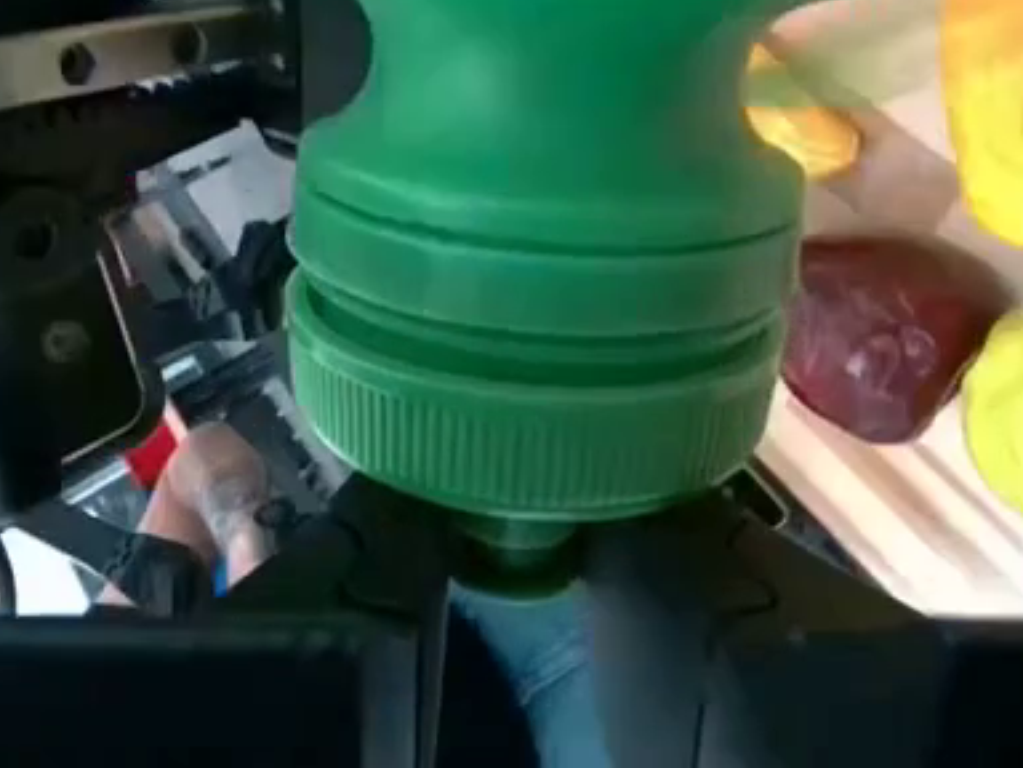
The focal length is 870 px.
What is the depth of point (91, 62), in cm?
13.5
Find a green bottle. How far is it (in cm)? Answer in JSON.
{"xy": [550, 204], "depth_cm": 6.5}
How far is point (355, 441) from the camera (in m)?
0.076
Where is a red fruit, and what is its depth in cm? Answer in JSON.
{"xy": [899, 302], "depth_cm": 29.9}
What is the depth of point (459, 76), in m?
0.067
